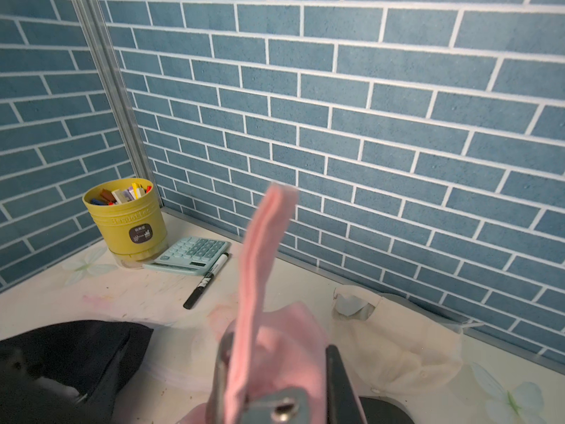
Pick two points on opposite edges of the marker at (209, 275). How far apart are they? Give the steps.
Real size ≈ 14.2 cm
Edges: (185, 308), (226, 253)
Size in the image = sqrt((226 - 185)^2 + (308 - 253)^2) = 69 px
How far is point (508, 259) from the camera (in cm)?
40.6
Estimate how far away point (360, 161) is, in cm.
43.4
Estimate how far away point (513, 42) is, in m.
0.290
